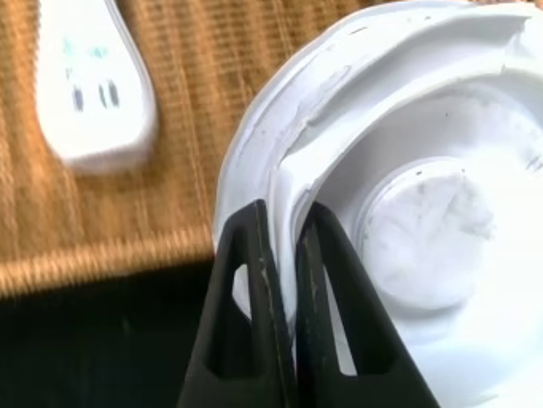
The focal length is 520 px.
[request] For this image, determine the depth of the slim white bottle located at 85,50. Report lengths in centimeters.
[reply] 20.7 cm.
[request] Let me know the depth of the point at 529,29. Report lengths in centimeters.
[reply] I'd estimate 11.8 cm.
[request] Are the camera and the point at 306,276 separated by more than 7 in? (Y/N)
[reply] N
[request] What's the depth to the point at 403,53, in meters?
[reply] It's about 0.114 m away.
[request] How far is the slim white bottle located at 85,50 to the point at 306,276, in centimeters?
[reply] ~15.5 cm
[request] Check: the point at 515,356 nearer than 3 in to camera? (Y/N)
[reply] N
